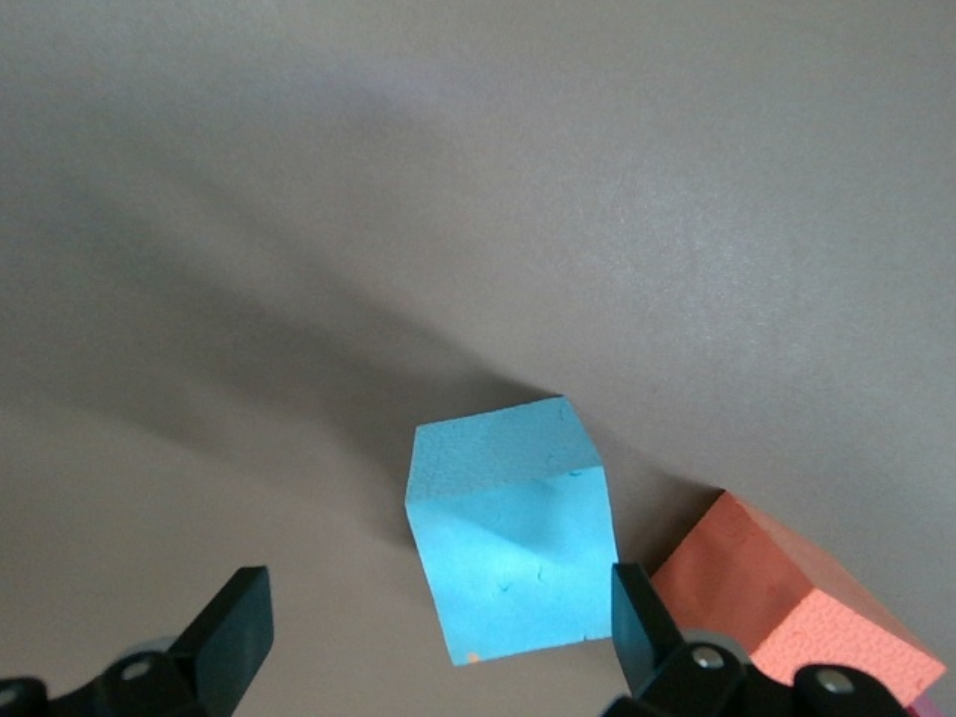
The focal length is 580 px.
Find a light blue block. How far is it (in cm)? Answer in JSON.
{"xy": [505, 499], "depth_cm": 16.7}
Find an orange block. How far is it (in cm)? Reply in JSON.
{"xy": [744, 578], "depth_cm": 20.2}
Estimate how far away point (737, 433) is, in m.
0.23
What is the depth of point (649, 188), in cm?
19.8
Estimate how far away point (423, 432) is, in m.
0.21
